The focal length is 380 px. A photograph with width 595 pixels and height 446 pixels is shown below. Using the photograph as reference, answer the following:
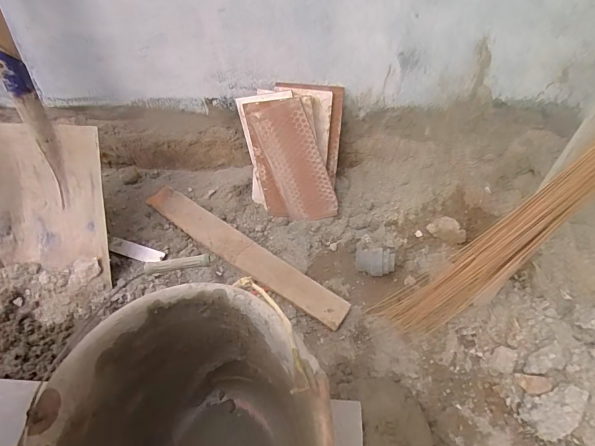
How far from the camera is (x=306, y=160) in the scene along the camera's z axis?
2.407 ft

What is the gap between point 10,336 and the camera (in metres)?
0.65

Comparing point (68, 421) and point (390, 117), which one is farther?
point (390, 117)

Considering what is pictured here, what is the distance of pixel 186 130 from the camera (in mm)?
802

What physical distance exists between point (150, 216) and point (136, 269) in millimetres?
129

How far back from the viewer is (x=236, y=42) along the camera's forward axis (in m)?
0.67

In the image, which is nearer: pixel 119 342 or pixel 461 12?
pixel 119 342

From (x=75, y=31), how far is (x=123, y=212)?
35.0cm

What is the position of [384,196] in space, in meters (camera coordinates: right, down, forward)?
(0.186, -0.058, 0.809)

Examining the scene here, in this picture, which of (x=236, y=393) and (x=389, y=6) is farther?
(x=389, y=6)

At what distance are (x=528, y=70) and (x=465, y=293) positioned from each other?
16.06 inches

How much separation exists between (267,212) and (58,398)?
1.744 feet

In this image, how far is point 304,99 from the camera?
686 millimetres

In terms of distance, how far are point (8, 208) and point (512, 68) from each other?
97.9 centimetres

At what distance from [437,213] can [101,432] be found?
0.69 metres

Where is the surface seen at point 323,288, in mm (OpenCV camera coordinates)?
(49, 122, 701)

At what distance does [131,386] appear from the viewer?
0.43 metres

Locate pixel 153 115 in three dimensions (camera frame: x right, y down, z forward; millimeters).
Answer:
(-300, -224, 785)

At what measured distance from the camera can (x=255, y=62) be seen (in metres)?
0.69

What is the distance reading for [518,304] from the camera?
639 mm

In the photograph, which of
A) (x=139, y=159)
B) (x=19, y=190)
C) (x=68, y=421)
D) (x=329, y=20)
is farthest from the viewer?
(x=139, y=159)

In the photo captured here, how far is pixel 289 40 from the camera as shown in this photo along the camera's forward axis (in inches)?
26.22

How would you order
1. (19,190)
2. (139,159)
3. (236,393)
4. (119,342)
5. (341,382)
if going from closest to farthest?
(119,342) → (236,393) → (341,382) → (19,190) → (139,159)
